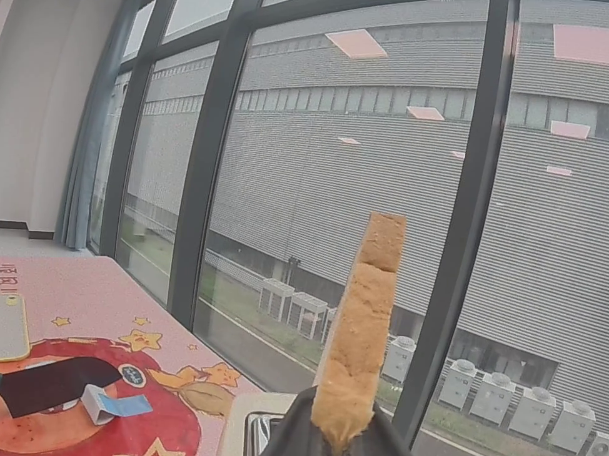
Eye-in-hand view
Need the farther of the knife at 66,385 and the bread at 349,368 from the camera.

The knife.

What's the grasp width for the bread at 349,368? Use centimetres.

Somewhere near 1.5 cm.

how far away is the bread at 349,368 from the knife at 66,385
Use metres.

Roughly 0.453 m in a straight line.

